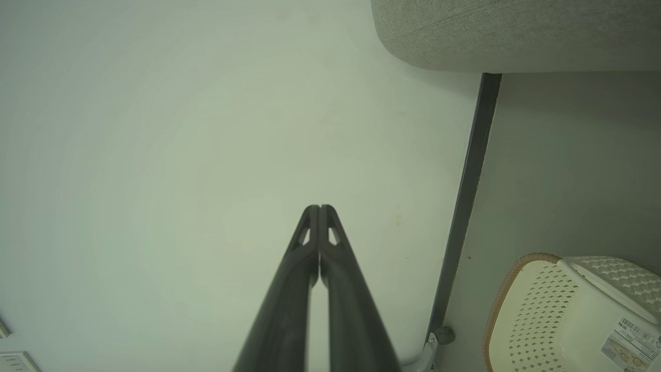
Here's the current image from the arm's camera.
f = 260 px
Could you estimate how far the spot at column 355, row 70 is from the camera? 489 mm, roughly.
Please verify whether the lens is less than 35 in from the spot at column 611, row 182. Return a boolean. true
